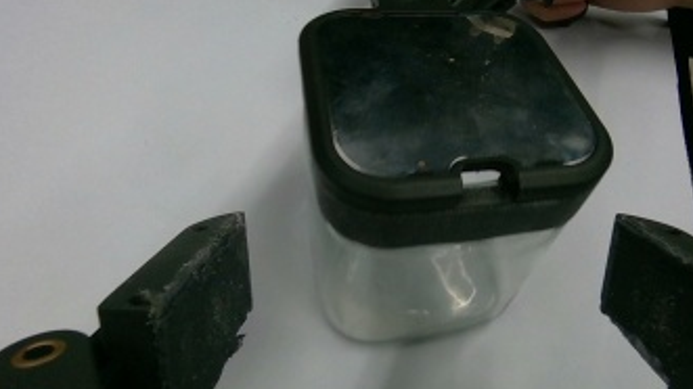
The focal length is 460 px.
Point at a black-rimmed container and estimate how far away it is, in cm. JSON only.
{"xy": [459, 139], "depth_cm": 11.2}
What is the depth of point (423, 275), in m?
0.129
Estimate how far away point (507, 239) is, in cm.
12.1
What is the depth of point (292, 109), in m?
0.237
